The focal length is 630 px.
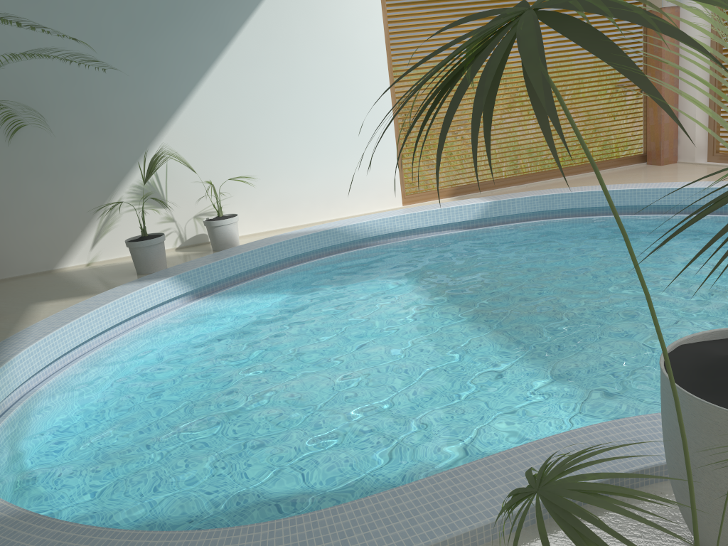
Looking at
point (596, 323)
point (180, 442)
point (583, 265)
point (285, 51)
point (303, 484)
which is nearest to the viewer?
point (303, 484)

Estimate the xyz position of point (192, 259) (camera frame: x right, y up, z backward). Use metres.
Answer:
(-1.94, 0.16, -7.14)

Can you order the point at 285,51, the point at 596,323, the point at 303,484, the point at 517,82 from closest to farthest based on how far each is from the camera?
1. the point at 303,484
2. the point at 596,323
3. the point at 285,51
4. the point at 517,82

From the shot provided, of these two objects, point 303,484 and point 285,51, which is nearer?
point 303,484

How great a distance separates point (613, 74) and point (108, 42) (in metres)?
7.18

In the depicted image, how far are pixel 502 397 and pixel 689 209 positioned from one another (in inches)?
195

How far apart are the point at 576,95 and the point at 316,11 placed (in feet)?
28.3

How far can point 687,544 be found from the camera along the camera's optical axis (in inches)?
82.0

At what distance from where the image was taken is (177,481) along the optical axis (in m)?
3.28

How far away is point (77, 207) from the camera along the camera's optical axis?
7320 millimetres

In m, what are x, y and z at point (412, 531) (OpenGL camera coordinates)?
(0.17, -0.90, -2.19)

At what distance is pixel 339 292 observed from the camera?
240 inches

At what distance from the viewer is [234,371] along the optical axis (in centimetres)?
457

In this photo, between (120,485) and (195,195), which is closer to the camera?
(120,485)

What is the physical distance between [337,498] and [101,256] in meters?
5.59

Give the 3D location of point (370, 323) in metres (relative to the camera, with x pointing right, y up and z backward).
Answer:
(0.06, -0.41, -5.19)

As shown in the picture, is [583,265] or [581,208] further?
[581,208]

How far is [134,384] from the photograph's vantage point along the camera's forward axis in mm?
4573

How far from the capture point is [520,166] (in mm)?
15275

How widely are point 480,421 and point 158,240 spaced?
4.39 metres

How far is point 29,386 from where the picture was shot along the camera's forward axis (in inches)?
186

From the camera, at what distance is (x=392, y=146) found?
27.3 feet

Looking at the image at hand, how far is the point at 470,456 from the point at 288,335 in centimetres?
231
